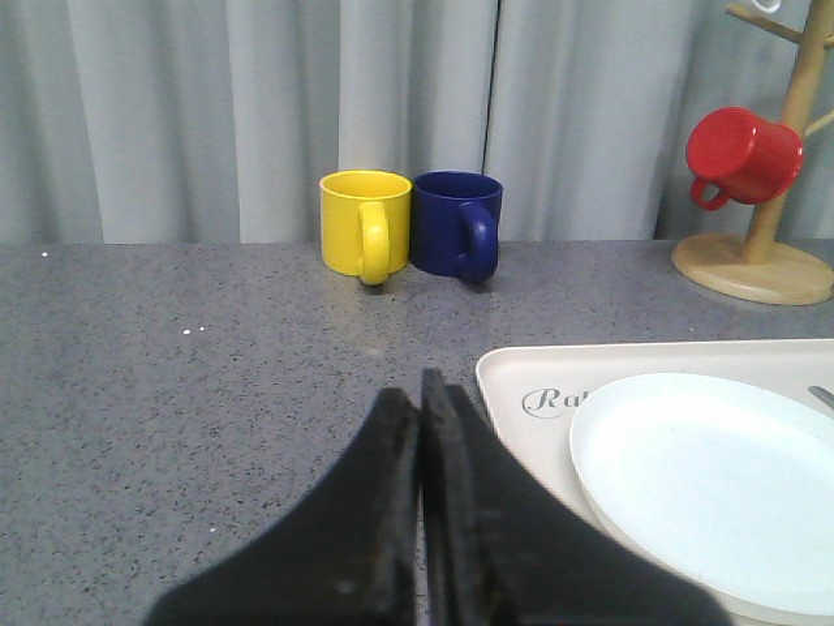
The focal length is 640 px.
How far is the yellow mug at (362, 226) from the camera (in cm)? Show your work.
Real size ≈ 8.4 cm
Opposite edges: (320, 225), (408, 229)
Size in pixels = √((408 - 320)² + (229 - 225)²) = 88 px
Distance = focal length · real size / size in pixels = 640 · 8.4 / 88 = 61.1 cm
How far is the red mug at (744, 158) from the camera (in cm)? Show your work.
Real size ≈ 8.8 cm
Opposite edges: (739, 107), (750, 204)
Size in pixels = √((750 - 739)² + (204 - 107)²) = 98 px
Distance = focal length · real size / size in pixels = 640 · 8.8 / 98 = 57.5 cm
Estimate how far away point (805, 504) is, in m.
0.362
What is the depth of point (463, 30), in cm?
60.3
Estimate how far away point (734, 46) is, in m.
0.649
